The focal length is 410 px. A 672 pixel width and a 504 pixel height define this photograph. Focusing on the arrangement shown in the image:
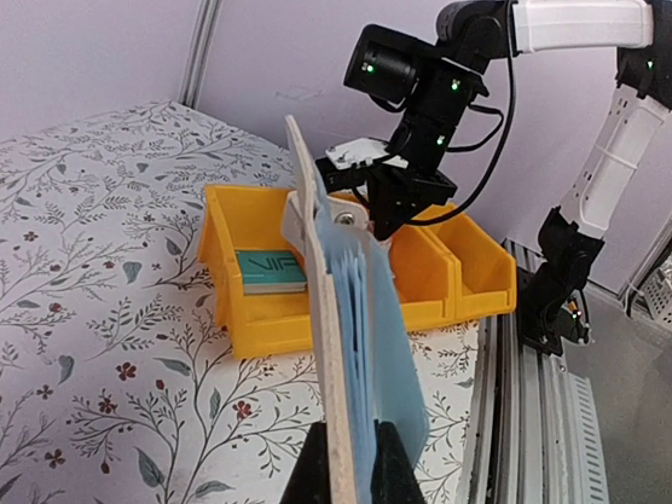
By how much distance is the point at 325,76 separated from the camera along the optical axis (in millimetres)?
734

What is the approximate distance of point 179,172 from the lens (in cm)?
55.8

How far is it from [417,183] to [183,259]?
0.827 feet

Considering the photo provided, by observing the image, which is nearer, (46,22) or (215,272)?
(215,272)

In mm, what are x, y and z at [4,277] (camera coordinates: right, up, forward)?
(-309, -28, 298)

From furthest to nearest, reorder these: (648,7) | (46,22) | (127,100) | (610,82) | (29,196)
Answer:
(127,100), (610,82), (46,22), (29,196), (648,7)

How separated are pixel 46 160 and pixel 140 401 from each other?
0.401 m

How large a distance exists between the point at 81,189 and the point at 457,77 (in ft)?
1.493

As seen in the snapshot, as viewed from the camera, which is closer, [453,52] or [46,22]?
[453,52]

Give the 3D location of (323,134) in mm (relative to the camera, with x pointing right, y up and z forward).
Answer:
(-26, 230, 788)

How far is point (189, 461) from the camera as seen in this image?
24.8cm

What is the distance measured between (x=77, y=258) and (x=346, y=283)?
37.0 cm

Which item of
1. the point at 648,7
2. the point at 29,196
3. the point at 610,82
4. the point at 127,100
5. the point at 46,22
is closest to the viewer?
the point at 648,7

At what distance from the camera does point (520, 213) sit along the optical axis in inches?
28.69

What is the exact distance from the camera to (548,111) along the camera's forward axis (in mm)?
629

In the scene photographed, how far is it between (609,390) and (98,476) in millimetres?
571

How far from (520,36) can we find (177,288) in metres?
0.410

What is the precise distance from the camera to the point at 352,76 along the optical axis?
14.21 inches

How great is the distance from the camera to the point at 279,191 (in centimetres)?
43.9

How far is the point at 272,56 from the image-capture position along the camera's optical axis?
750 millimetres

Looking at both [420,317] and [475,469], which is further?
[420,317]

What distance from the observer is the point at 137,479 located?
8.73 inches

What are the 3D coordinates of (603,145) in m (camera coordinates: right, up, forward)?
(0.326, 0.127, 0.418)
